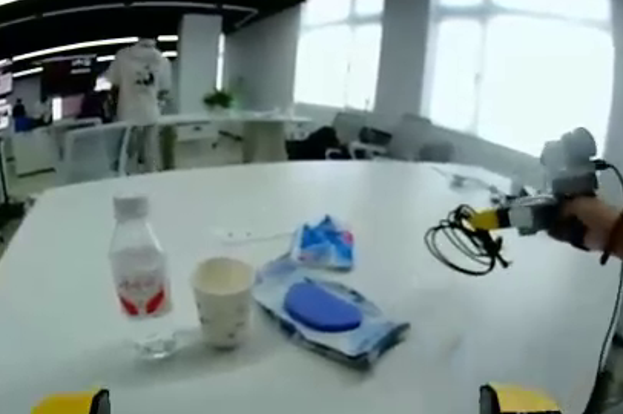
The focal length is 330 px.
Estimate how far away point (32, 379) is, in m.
0.261
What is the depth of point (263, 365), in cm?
33.2
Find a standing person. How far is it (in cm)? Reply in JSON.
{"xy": [140, 83], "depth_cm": 213.8}
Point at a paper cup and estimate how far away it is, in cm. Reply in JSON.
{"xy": [223, 301], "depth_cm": 31.0}
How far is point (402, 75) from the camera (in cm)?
262.2
